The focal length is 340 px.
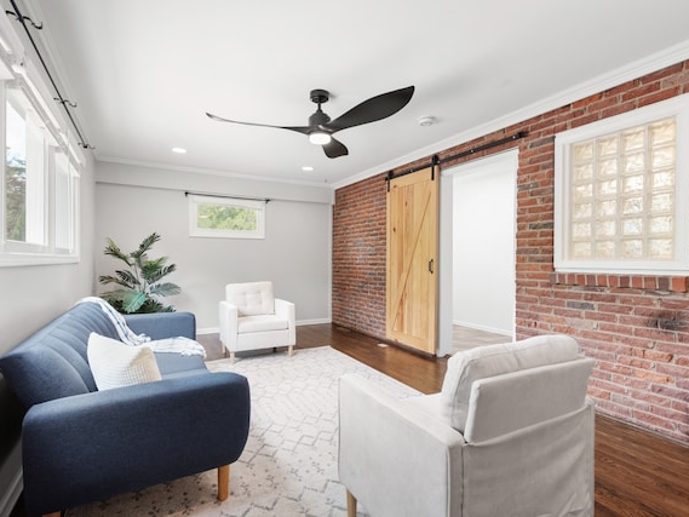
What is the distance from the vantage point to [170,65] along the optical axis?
2299 millimetres

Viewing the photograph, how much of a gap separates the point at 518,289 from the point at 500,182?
9.09 ft

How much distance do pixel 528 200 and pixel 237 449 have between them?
2938mm

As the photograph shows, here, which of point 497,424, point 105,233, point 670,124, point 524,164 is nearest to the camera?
point 497,424

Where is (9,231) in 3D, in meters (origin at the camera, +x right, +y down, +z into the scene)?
(-1.71, -0.14, 1.69)

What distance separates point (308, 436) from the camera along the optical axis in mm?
2235

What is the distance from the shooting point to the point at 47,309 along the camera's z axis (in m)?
2.17

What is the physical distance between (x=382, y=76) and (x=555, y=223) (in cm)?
182

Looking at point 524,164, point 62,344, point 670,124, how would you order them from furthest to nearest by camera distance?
1. point 524,164
2. point 670,124
3. point 62,344

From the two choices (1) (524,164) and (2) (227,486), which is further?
(1) (524,164)

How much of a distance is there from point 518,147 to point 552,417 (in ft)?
8.48

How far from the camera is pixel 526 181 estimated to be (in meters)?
3.09

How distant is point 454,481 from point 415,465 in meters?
0.13

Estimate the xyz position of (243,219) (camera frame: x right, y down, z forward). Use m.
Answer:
(-1.62, -0.62, 5.44)

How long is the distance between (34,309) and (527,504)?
2.57 m

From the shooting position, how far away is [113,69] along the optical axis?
233 centimetres

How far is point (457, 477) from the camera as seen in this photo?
1.05 meters

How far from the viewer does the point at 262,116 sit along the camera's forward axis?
10.2 feet

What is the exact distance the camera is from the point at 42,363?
130cm

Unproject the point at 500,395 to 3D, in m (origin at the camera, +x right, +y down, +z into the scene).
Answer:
(0.49, 0.43, 1.09)

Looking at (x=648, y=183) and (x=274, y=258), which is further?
(x=274, y=258)

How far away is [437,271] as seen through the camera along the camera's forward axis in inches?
158
